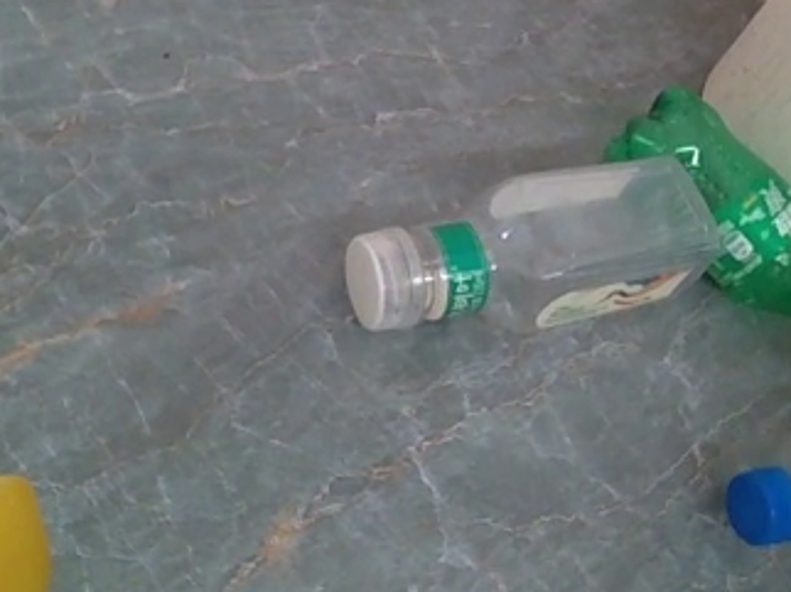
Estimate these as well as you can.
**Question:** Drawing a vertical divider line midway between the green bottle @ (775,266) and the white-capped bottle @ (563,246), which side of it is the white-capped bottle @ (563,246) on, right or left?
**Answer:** left

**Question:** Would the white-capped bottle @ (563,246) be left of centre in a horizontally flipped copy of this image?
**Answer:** yes

